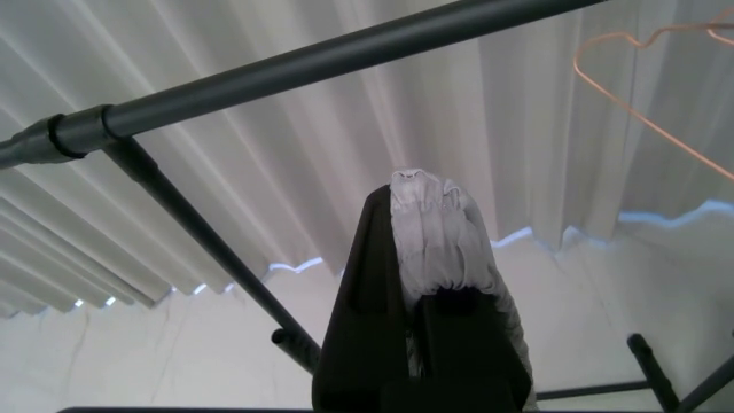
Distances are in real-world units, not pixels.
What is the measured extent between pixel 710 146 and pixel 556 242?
0.487 metres

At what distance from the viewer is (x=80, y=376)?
4.989 feet

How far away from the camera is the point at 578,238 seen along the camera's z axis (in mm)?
1316

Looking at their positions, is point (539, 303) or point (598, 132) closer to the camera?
point (598, 132)

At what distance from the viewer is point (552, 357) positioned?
43.20 inches

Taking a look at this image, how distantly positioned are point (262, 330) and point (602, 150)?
1.296 m

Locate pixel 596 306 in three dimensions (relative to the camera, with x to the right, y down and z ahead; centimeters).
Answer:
(71.8, 30.7, 115.5)

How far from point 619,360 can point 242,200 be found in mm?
1251

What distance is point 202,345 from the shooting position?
1.456 metres

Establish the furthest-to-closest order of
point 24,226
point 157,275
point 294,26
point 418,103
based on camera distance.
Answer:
point 157,275 > point 24,226 > point 418,103 > point 294,26

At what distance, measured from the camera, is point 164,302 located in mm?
1652

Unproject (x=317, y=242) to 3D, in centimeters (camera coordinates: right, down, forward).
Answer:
(-17.7, 12.5, 136.0)

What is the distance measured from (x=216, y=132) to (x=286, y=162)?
215 mm

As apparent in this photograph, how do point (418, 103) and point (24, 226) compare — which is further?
point (24, 226)

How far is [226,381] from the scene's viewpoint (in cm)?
133.2

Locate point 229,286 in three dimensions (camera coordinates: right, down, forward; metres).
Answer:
(-0.584, 0.335, 1.598)

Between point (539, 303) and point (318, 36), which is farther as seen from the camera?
point (539, 303)

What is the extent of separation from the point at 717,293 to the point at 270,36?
56.35 inches

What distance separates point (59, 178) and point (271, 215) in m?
0.676

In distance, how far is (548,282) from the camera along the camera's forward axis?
124.5 centimetres

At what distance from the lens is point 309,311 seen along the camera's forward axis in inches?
56.34

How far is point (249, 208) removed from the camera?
1316 millimetres

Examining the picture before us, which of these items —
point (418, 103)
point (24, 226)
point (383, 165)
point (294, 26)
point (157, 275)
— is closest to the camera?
point (294, 26)
